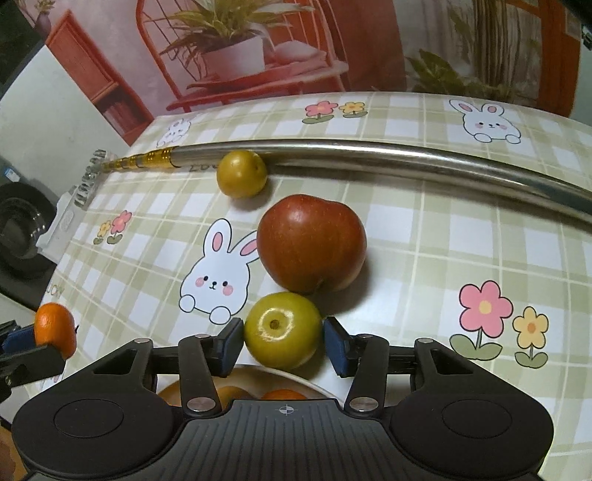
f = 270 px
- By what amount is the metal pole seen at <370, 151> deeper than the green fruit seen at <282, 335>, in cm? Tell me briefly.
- It's 6.1 cm farther away.
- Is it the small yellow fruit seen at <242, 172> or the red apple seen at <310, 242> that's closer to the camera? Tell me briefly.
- The red apple, by the look of it.
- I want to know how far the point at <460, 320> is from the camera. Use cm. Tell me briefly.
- About 14.8 cm from the camera.
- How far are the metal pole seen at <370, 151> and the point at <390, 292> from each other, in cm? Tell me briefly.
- Looks like 11.4 cm.
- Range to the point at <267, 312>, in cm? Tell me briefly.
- It's 15.3 cm away.
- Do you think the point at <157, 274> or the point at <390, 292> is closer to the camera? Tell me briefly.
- The point at <390, 292>.
